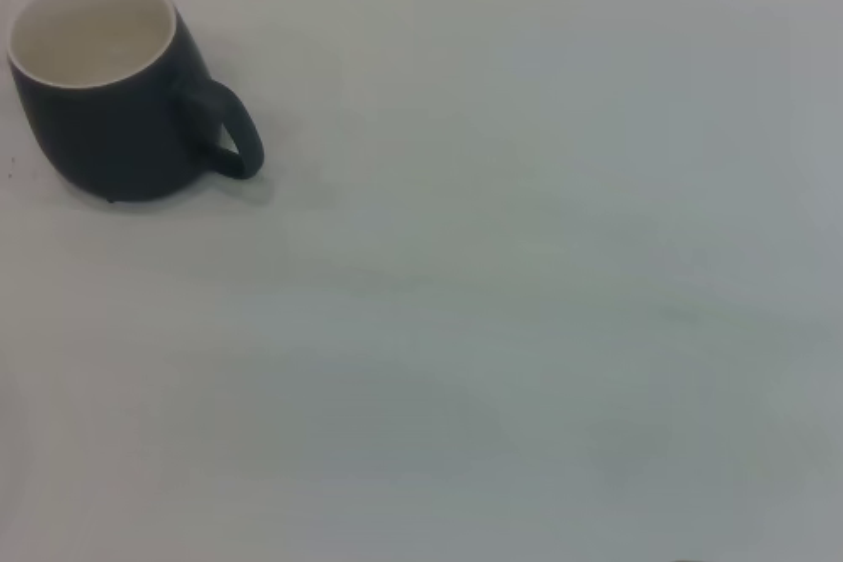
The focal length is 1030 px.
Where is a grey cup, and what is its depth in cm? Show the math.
Pixel: (107, 88)
Edge pixels: (46, 154), (196, 49)
Size in pixels = √((196 - 46)² + (154 - 49)²) = 183 px
Physical size ≈ 9.5 cm
Distance from the camera = focal length × physical size / size in pixels = 1030 × 9.5 / 183 = 53.5 cm
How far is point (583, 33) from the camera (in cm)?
64.1
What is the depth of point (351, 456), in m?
0.498
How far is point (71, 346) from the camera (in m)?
0.521
